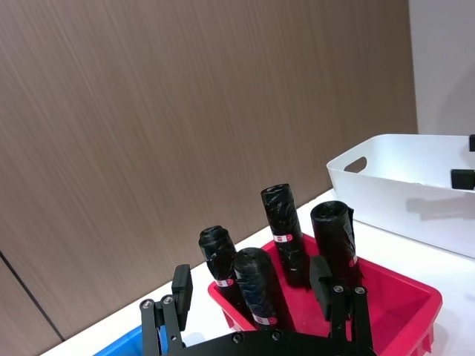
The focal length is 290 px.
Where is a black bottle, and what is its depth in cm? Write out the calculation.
Pixel: (277, 198)
Edges: (275, 241), (301, 233)
Span in the image = sqrt((301 - 275)**2 + (241 - 233)**2) = 27 px
Actual span ~ 4.2 cm
Distance from the camera = focal length * actual span / span in the image = 290 * 4.2 / 27 = 45.1 cm
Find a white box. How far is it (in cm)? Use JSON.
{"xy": [401, 194], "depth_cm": 45.2}
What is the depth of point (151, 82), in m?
0.50
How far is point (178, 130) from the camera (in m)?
0.54
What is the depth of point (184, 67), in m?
0.52
